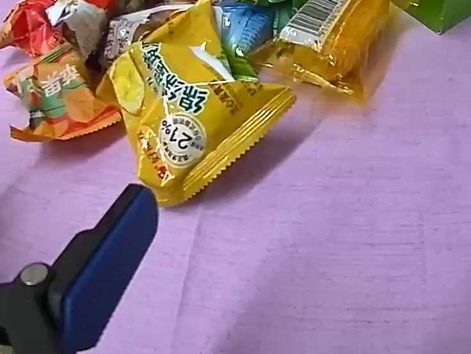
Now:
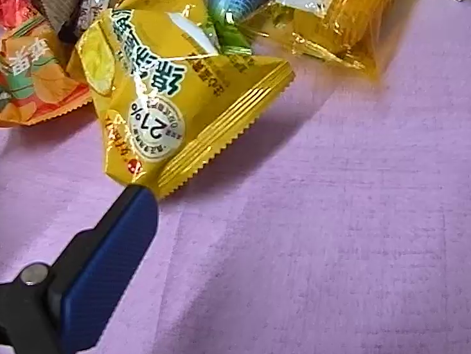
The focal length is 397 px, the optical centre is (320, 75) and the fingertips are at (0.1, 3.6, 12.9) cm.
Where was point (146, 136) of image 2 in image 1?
[174, 147]
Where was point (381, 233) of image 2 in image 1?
[368, 228]
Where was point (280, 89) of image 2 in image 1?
[284, 110]
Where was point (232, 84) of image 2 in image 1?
[245, 105]
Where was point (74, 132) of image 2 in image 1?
[103, 147]
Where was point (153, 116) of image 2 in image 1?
[181, 130]
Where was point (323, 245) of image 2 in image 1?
[319, 238]
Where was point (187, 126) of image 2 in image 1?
[208, 139]
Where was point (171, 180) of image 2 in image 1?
[194, 184]
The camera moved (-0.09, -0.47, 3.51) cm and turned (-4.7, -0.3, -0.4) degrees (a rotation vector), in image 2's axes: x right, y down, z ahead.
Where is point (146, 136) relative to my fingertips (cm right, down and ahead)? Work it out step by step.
Match in image 1: (174, 147)
Lens distortion: large, but it has little effect on this depth
With the camera's turn undone = (174, 147) rotated by (4.7, 0.3, 0.4) degrees = (178, 113)
Shift in x = 178 - 146 = 32 px
Pixels from centre = 178 - 320 = -142 px
Depth = (focal length * move right - pixels from centre * move ahead) / shift = (397 * (-0.09) - (-142) * 3.51) / 32 = (-35.73 - (-498.42)) / 32 = 462.69 / 32 = 14.5 cm
Right of the camera: about -6.8 cm
Down from the camera: about 2.4 cm
Offset = (right, down, depth) - fingertips = (-6.8, 2.4, 14.5) - (0.1, 3.6, 12.9) = (-6.9, -1.2, 1.6) cm
Between the fingers? no
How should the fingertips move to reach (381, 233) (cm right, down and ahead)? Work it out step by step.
Match in image 1: (368, 228)
Lens distortion: large, but it has little effect on this depth
With the camera's turn undone = (368, 228) rotated by (4.7, 0.3, 0.4) degrees = (368, 192)
Shift in y = 192 - 233 = -41 px
Pixels from centre = 192 - 75 = 117 px
Depth = (focal length * move down - pixels from centre * move ahead) / shift = (397 * (-0.47) - 117 * 3.51) / (-41) = (-186.59 - 410.67) / (-41) = -597.26 / (-41) = 14.6 cm
Right of the camera: about 2.4 cm
Down from the camera: about 6.2 cm
Offset = (right, down, depth) - fingertips = (2.4, 6.2, 14.6) - (0.1, 3.6, 12.9) = (2.3, 2.6, 1.7) cm
Between the fingers? no
